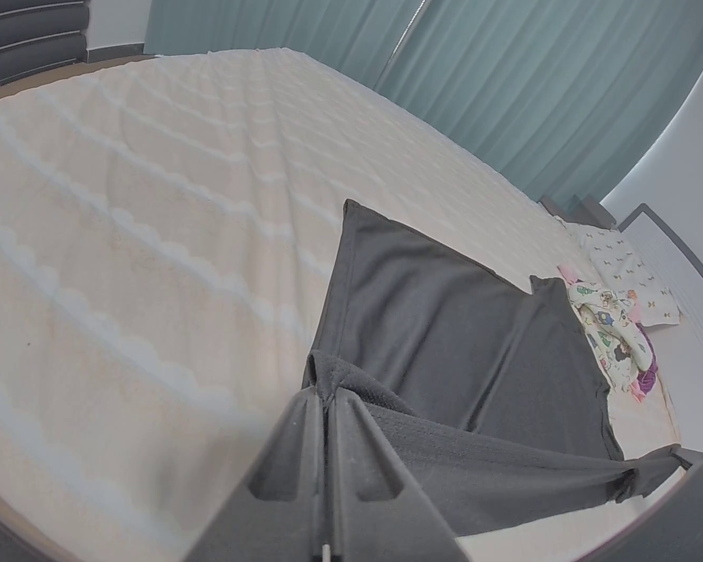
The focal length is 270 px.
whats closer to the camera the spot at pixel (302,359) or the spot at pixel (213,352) The spot at pixel (213,352)
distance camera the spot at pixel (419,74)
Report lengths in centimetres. Around 123.0 cm
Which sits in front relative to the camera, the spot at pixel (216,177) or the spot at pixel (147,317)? The spot at pixel (147,317)
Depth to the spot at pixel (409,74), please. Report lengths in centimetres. Around 124.0 cm
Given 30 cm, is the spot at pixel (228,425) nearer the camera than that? Yes
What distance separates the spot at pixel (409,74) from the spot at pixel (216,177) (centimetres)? Around 148.4 cm
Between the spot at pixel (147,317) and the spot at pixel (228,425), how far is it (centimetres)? Around 8.5 cm
